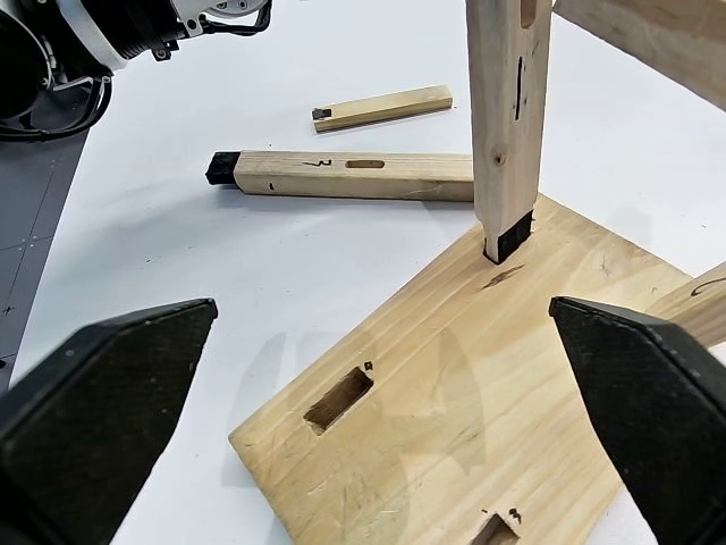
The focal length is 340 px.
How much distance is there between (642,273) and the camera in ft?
0.644

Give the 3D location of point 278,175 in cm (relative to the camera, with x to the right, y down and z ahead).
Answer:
(-7.9, -9.0, 27.5)

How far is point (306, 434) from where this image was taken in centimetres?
16.5

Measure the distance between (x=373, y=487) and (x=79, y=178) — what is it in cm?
37.8

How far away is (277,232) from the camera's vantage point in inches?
10.66

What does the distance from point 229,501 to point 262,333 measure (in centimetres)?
9.3

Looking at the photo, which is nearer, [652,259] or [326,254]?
[652,259]

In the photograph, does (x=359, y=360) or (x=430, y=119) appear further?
(x=430, y=119)

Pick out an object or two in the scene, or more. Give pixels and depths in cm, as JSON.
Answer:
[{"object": "board", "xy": [477, 432], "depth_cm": 15.8}]

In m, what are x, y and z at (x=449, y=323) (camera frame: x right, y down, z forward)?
(0.040, 0.019, 0.191)

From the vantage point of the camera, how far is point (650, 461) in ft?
0.209

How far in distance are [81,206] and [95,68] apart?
0.456ft

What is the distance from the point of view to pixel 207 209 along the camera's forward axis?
289 mm

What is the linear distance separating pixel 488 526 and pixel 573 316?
0.101 metres

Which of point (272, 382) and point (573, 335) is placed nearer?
point (573, 335)

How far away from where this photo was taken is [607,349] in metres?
0.076

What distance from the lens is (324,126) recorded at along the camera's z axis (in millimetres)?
327

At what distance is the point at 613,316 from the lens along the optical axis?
0.249ft
